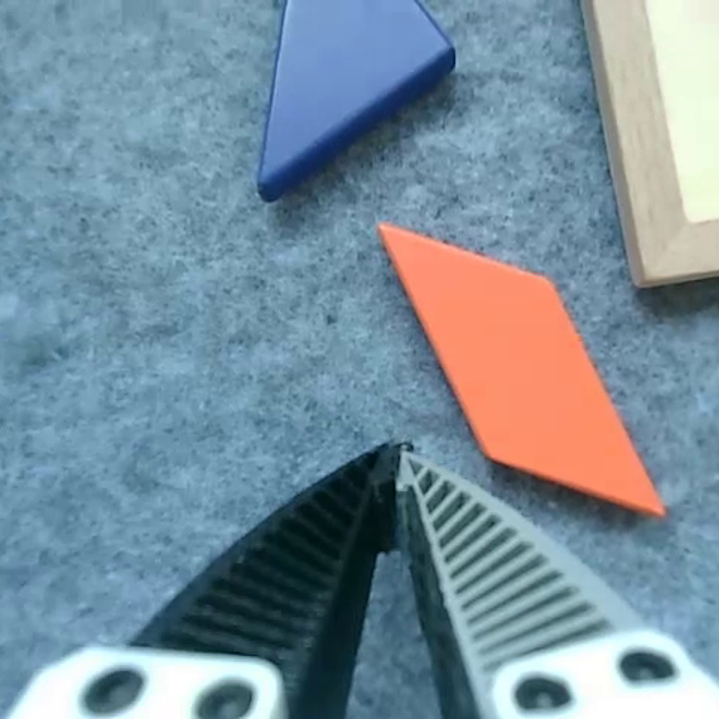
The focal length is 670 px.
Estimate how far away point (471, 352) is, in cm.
12.3
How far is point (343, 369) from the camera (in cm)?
13.3
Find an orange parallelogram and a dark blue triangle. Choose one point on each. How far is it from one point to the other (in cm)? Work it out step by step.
Orange parallelogram: at (520, 369), depth ≈ 12.3 cm
Dark blue triangle: at (348, 74), depth ≈ 12.7 cm
Offset in the image plane ≈ 6.4 cm
Depth offset = 12.7 - 12.3 = 0.4 cm
Straight-line distance = √(offset in the image plane² + depth offset²) = √(6.4² + 0.4²) = 6.4 cm
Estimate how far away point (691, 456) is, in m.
0.130
